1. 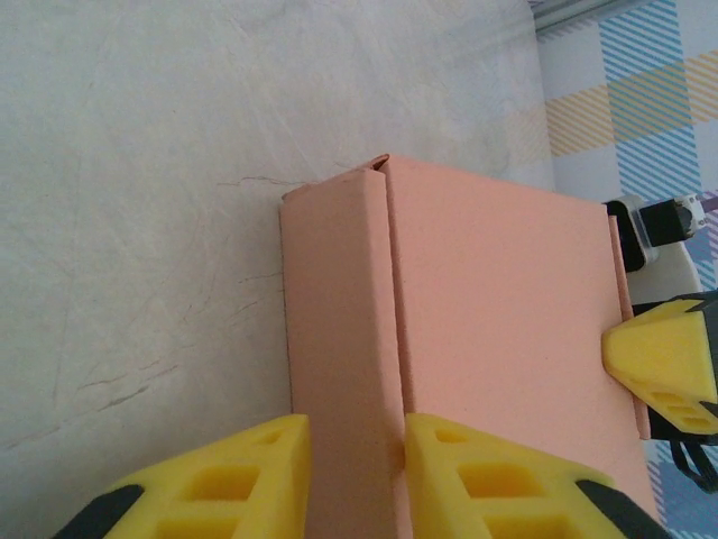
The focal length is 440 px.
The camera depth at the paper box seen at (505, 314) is 135 mm.
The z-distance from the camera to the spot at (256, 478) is 68 mm.
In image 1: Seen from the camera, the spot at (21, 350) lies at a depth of 72 mm.
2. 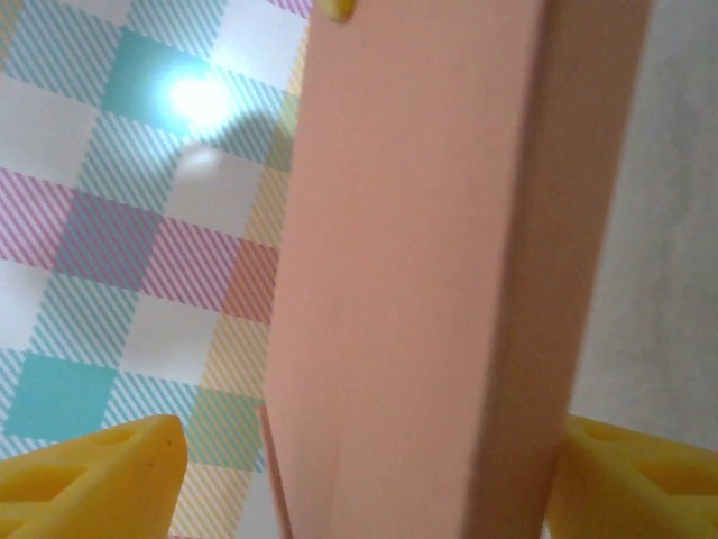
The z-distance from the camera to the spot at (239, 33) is 486 mm.
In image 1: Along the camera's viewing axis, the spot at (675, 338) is 165 mm out.
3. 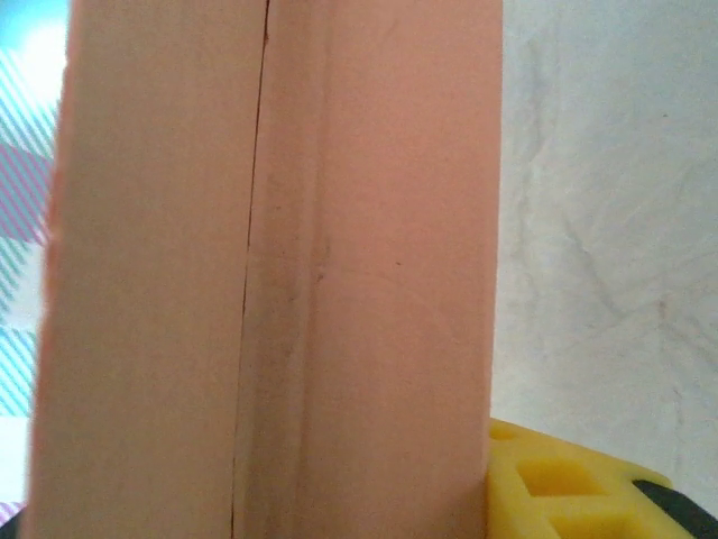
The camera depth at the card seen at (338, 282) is 64 mm.
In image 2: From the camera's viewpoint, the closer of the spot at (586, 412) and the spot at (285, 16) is the spot at (586, 412).
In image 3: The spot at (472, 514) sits 61 mm from the camera.
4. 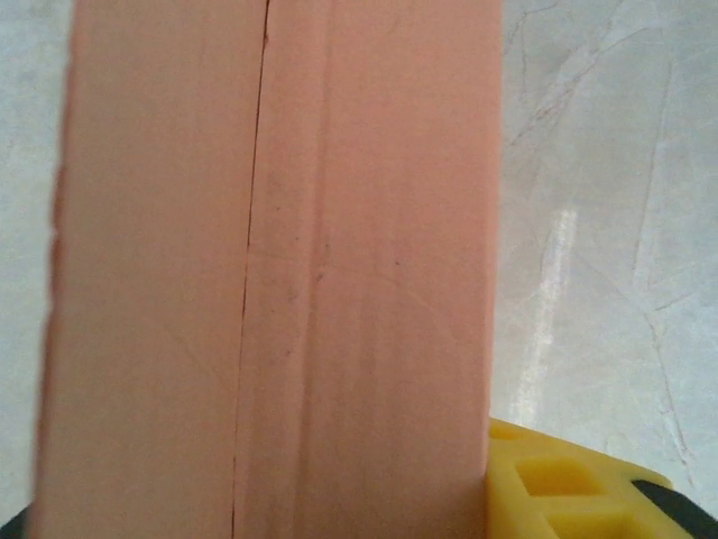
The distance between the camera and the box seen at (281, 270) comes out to 63 mm.
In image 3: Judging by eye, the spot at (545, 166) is 255 mm from the camera.
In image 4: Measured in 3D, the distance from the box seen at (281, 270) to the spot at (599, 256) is 160 mm.
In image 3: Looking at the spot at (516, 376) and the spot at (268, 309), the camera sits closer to the spot at (268, 309).
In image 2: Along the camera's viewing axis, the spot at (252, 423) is 516 mm out.
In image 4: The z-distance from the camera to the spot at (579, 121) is 188 mm.
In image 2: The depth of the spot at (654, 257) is 199 mm.
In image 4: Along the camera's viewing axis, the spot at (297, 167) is 64 mm out.
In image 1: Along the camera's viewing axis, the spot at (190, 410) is 97 mm out.
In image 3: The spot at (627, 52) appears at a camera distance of 231 mm.
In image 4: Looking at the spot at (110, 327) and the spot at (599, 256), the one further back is the spot at (599, 256).
